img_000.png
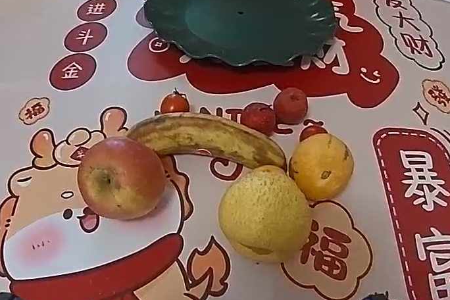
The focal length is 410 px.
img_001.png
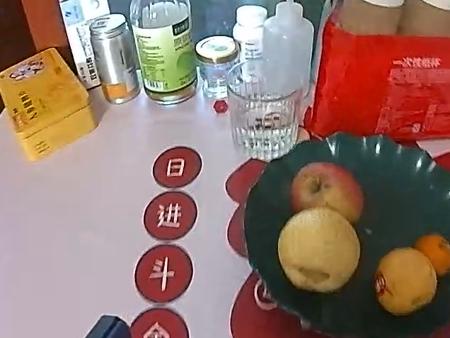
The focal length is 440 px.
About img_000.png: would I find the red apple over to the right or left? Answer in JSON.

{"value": "left"}

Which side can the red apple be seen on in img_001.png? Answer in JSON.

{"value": "right"}

